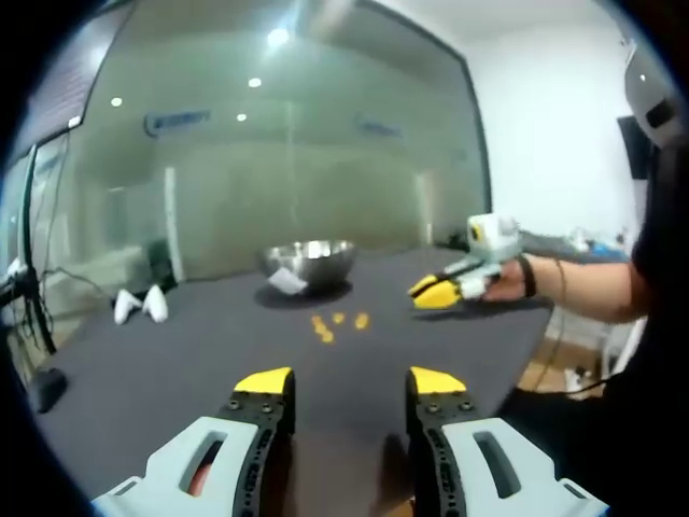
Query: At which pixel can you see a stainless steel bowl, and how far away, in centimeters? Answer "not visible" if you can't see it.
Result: [311, 262], 36.5 cm
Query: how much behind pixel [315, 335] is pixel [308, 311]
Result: 7.5 cm.
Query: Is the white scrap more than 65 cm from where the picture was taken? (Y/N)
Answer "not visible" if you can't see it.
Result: N.
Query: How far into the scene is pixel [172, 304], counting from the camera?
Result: 39.9 cm.
